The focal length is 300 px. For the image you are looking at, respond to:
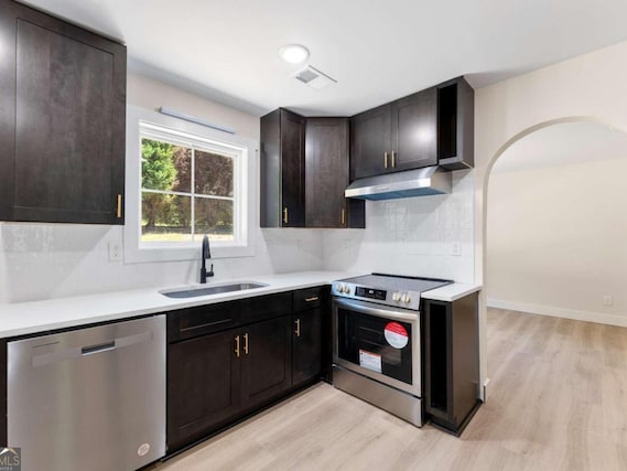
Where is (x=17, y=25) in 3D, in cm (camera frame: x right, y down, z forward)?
(-145, -102, 142)

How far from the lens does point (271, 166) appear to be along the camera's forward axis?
2825mm

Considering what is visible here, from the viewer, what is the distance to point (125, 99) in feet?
5.75

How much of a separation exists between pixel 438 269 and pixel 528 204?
355 centimetres

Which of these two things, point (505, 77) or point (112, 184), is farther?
point (505, 77)

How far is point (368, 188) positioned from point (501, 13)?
4.47 ft

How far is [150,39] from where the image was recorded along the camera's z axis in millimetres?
1745

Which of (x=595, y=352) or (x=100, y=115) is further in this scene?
(x=595, y=352)

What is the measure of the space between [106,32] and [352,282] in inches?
91.4

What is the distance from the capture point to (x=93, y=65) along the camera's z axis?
164 cm

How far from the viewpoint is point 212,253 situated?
2556mm

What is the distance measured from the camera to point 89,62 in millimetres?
1628

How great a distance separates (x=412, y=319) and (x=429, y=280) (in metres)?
0.66

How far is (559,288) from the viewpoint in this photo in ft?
15.9

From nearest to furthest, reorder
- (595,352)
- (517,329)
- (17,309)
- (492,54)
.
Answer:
(17,309) → (492,54) → (595,352) → (517,329)

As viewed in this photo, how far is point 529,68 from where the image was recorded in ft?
7.10

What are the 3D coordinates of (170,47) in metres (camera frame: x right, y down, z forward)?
(-0.89, -1.16, 1.83)

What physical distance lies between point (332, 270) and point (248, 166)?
1502 millimetres

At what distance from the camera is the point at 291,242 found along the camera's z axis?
10.6 feet

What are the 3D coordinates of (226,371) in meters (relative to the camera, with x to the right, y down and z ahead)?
(-0.56, 0.87, 1.92)

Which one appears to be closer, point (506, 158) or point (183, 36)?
point (183, 36)

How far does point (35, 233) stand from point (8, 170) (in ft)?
1.55

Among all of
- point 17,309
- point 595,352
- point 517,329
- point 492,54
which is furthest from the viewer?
point 517,329
